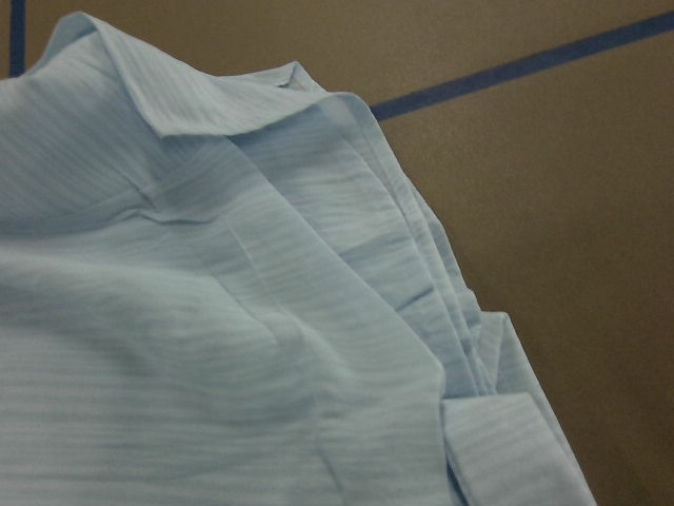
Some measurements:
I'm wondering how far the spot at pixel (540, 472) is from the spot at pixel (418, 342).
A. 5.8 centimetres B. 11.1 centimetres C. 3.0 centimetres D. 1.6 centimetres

A.

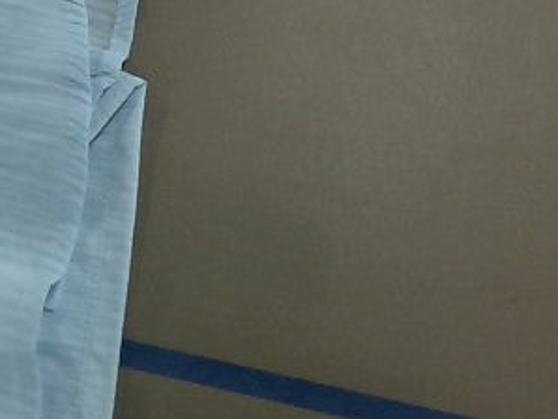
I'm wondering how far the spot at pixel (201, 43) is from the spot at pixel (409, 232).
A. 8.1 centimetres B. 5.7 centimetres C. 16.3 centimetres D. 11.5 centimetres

D.

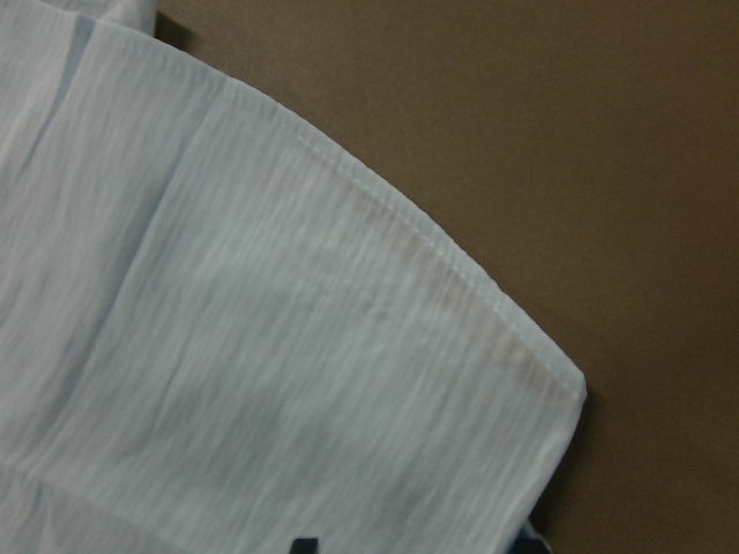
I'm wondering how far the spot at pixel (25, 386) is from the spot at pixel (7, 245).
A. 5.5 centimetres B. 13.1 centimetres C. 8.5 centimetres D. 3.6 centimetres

A.

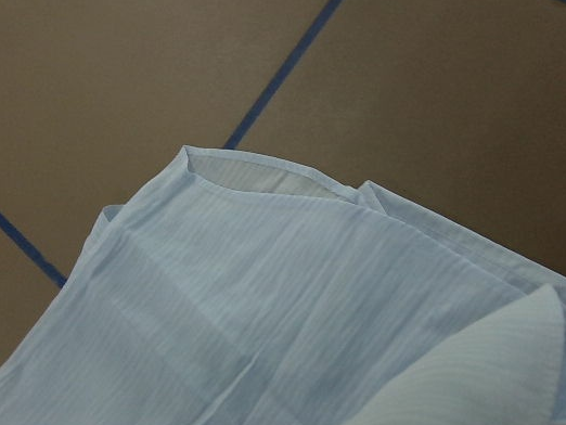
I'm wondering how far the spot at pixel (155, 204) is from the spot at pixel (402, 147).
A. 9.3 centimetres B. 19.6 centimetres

B.

